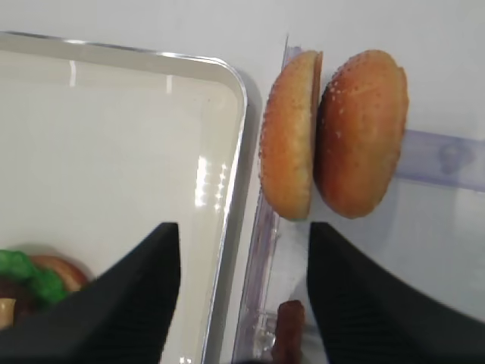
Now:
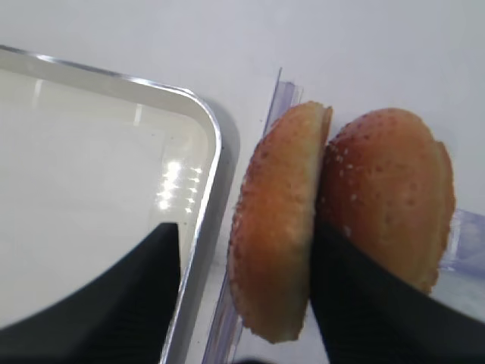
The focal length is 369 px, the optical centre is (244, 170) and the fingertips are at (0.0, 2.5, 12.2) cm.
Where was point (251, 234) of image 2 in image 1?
[271, 137]
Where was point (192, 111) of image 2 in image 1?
[221, 77]
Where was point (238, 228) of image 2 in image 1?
[264, 138]
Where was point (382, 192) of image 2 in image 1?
[358, 102]
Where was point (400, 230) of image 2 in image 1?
[371, 124]
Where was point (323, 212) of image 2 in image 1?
[322, 128]
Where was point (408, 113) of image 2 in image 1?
[379, 51]
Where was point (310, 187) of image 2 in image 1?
[307, 98]
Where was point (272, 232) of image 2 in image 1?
[285, 131]
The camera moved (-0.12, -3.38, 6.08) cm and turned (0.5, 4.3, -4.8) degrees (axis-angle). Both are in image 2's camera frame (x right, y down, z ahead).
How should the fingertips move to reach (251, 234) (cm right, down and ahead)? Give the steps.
Same point in image 1: (271, 137)
Lens distortion: small
Corrected for the turn = (271, 137) rotated by (-0.5, -4.3, 4.8) degrees = (246, 142)
Disparity in y = 142 − 234 = -92 px
Pixels from centre = 142 − 170 = -28 px
Depth = (focal length × move down − pixels from centre × move ahead) ÷ disparity = (369 × (-3.38) − (-28) × 6.08) ÷ (-92) = (-1247.22 − (-170.24)) ÷ (-92) = -1076.98 ÷ (-92) = 11.7 cm
Right of the camera = (x − centre x) × depth ÷ focal length = (251 − 244) × 11.7 ÷ 369 = 0.2 cm
Down from the camera = (y − centre y) × depth ÷ focal length = (234 − 170) × 11.7 ÷ 369 = 2.0 cm
Offset = (right, down, depth) − fingertips = (0.2, 2.0, 11.7) − (0.0, 2.5, 12.2) = (0.2, -0.5, -0.5) cm
Between the fingers? yes
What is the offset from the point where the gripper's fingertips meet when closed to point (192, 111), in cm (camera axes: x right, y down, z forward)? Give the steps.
Same point in image 1: (221, 77)
Lens distortion: small
Corrected for the turn = (221, 77) rotated by (-0.5, -4.3, 4.8) degrees = (201, 77)
Disparity in y = 77 − 111 = -34 px
Pixels from centre = 77 − 170 = -93 px
Depth = (focal length × move down − pixels from centre × move ahead) ÷ disparity = (369 × (-3.38) − (-93) × 6.08) ÷ (-34) = (-1247.22 − (-565.44)) ÷ (-34) = -681.78 ÷ (-34) = 20.1 cm
Right of the camera = (x − centre x) × depth ÷ focal length = (192 − 244) × 20.1 ÷ 369 = -2.8 cm
Down from the camera = (y − centre y) × depth ÷ focal length = (111 − 170) × 20.1 ÷ 369 = -3.2 cm
Offset = (right, down, depth) − fingertips = (-2.8, -3.2, 20.1) − (0.0, 2.5, 12.2) = (-2.8, -5.7, 7.9) cm
Between the fingers? no
